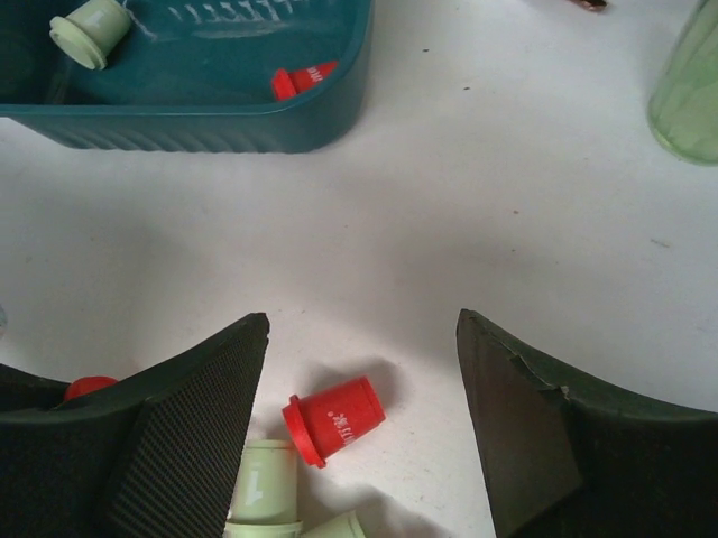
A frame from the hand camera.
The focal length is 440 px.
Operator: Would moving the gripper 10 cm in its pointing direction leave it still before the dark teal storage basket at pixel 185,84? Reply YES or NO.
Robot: YES
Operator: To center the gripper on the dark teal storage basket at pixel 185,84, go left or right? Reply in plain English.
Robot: With respect to the fingers, the dark teal storage basket at pixel 185,84 is located on the left.
